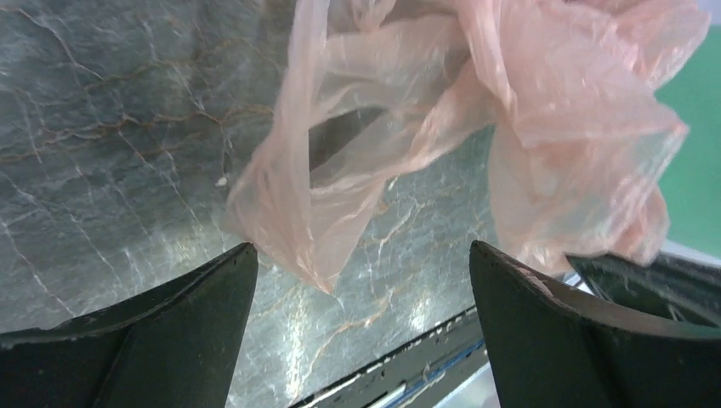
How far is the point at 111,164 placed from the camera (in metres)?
0.128

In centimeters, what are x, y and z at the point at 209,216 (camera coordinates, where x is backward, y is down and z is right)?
(-16.0, 0.5, -6.8)

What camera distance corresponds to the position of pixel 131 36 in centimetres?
12.0

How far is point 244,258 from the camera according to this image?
13.2cm

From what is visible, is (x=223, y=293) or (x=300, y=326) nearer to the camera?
(x=223, y=293)

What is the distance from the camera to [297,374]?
0.776ft

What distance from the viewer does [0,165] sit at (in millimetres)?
110

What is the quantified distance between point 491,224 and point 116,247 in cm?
30.8

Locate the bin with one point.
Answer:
[701,127]

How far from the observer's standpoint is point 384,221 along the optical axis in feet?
0.800

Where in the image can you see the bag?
(409,127)

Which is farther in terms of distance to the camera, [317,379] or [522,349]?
[317,379]

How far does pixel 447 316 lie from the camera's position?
362 millimetres

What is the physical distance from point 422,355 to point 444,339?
1.32 inches

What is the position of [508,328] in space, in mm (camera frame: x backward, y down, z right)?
(-108, 36, 42)

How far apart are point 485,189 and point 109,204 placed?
0.915 ft

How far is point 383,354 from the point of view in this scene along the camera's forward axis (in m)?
0.303

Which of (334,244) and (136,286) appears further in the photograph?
(334,244)

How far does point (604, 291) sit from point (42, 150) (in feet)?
0.696
